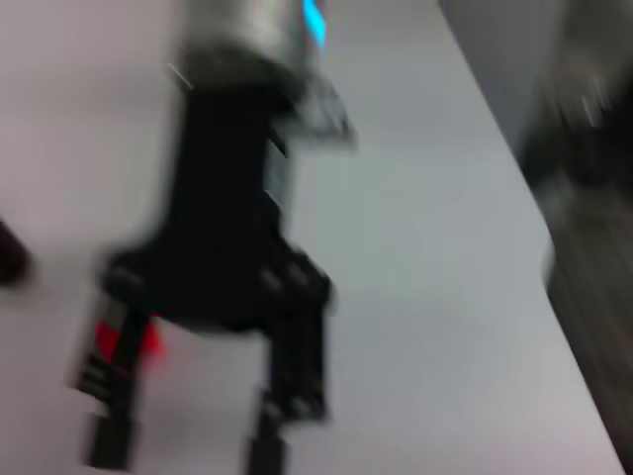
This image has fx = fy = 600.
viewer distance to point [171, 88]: 0.52m
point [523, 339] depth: 0.38m
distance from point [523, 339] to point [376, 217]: 0.13m
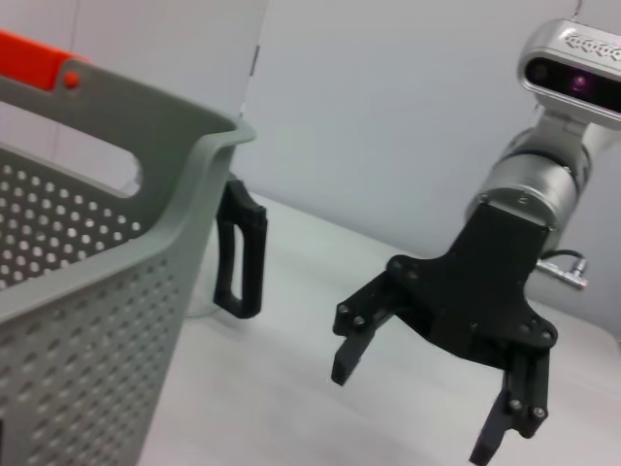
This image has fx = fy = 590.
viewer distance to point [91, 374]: 0.21m
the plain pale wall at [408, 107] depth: 0.80m
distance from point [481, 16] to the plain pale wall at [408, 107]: 0.14m
